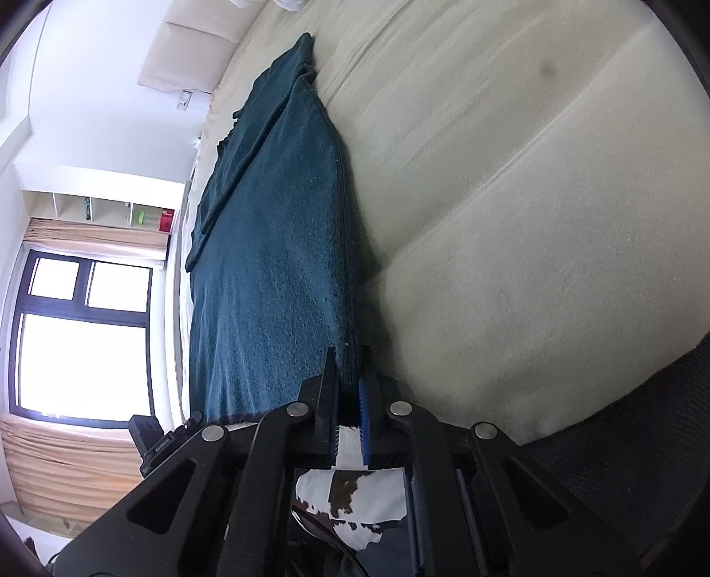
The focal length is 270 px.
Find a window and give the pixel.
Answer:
(85,336)

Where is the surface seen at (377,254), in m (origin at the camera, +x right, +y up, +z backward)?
(0.015, 0.016, -0.139)

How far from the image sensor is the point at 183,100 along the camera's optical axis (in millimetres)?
1430

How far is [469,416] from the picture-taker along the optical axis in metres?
0.089

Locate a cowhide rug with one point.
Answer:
(349, 501)

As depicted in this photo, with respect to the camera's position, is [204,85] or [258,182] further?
[204,85]

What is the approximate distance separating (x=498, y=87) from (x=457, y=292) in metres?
0.097

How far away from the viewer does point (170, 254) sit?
6.140 feet

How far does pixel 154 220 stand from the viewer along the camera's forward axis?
2063 mm

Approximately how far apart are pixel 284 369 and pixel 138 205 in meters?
2.560

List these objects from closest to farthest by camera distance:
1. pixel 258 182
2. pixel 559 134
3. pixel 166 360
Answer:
pixel 559 134, pixel 258 182, pixel 166 360

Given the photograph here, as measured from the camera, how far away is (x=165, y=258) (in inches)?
84.20

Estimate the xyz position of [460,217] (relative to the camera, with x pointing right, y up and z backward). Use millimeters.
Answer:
(47, 28, -106)

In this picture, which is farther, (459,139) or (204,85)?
(204,85)

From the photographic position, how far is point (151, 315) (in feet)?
6.599

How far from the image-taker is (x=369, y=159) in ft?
0.490

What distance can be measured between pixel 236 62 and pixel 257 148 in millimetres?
1168

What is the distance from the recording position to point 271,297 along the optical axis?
192mm

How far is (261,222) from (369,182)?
0.383ft
